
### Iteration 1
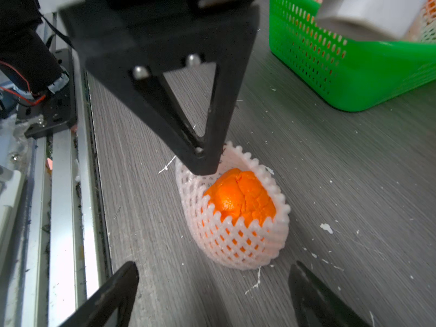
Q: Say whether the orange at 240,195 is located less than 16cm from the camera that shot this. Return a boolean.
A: true
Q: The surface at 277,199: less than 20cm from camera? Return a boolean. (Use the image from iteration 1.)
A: true

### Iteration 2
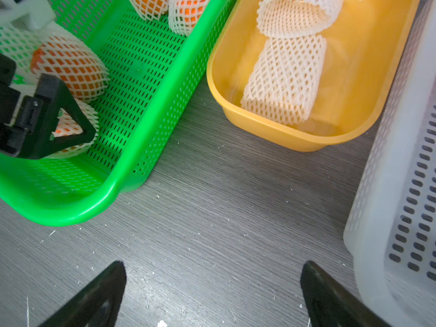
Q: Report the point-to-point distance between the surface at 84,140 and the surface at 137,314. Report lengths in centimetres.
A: My estimate is 19.4cm.
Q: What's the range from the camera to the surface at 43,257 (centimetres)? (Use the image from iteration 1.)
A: That's 16.6cm.
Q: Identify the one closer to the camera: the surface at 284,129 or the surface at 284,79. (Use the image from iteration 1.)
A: The surface at 284,129 is nearer the lens.
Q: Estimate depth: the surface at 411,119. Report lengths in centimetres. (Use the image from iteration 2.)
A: 11.3cm or so.
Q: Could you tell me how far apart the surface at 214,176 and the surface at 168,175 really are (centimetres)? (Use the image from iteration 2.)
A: That's roughly 6.3cm.
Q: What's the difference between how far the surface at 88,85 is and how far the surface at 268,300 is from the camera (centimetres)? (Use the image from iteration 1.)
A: Roughly 16.1cm.
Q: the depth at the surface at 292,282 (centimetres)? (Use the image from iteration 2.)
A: Somewhere near 19.1cm.
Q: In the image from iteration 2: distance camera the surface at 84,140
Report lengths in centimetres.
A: I'd estimate 20.8cm.
